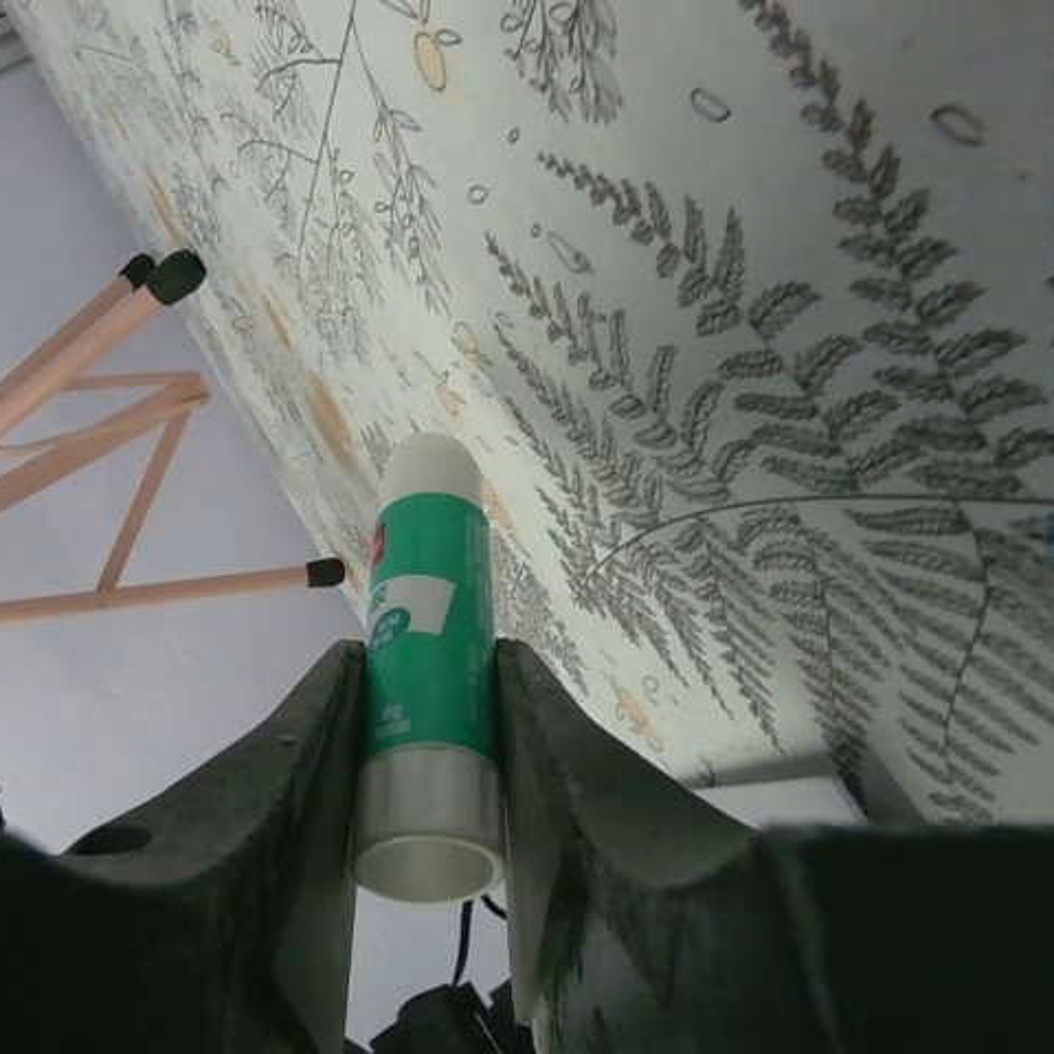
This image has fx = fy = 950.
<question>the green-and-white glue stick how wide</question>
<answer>0.7 inches.</answer>
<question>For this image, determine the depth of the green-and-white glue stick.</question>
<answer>4.4 inches.</answer>
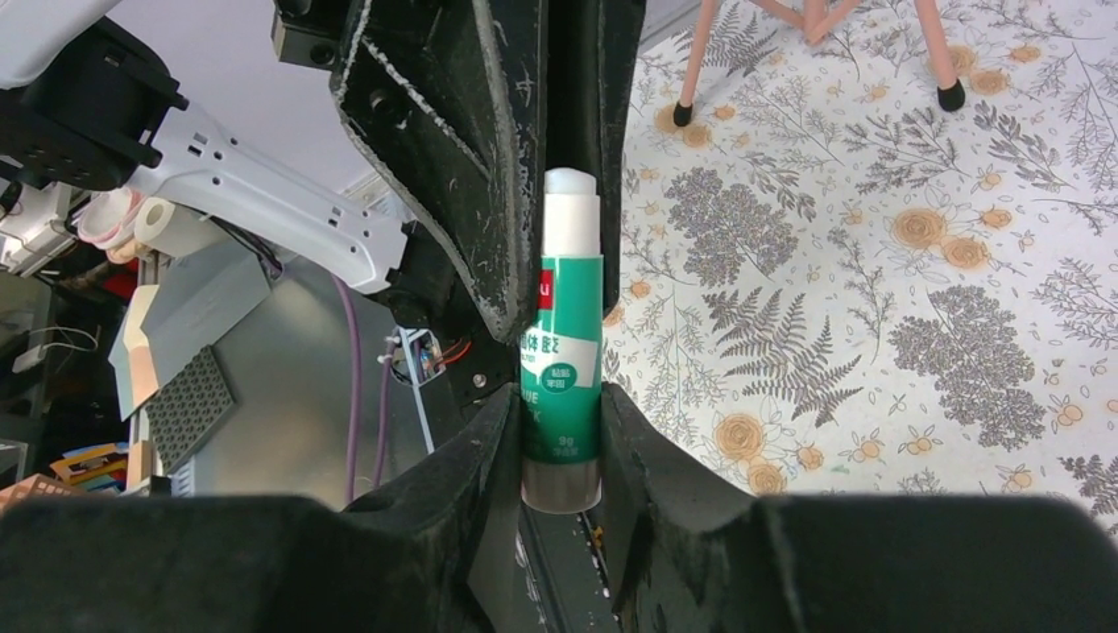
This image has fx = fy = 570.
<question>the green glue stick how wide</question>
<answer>0.7 inches.</answer>
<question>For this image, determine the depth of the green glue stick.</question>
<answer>5.0 inches.</answer>
